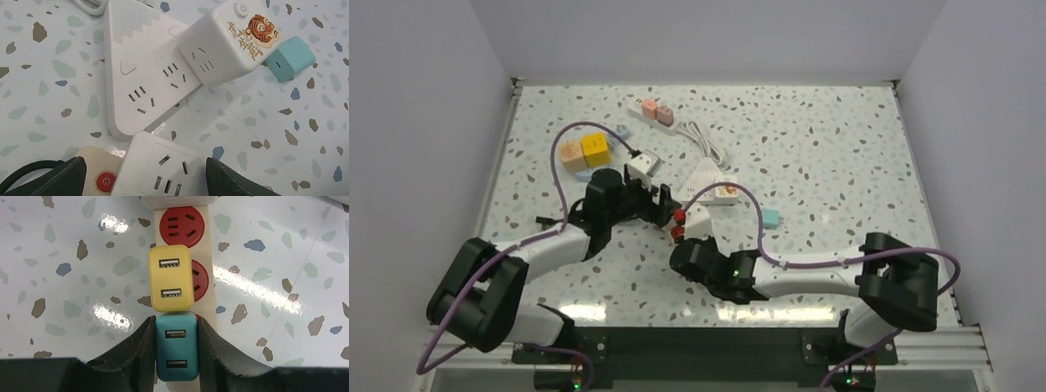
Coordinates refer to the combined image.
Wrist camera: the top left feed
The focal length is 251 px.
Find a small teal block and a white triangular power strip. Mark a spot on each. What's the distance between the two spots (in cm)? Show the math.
Small teal block: at (288, 59), depth ≈ 28.4 cm
White triangular power strip: at (141, 73), depth ≈ 22.6 cm
Difference in the image plane ≈ 16.6 cm
Depth difference = 28.4 - 22.6 = 5.8 cm
Straight-line distance = √(difference in the image plane² + depth difference²) = √(16.6² + 5.8²) = 17.6 cm
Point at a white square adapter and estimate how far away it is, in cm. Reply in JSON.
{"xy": [164, 186], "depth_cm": 14.5}
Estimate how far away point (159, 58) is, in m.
0.23
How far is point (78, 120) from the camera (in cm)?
23.8
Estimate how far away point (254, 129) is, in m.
0.28
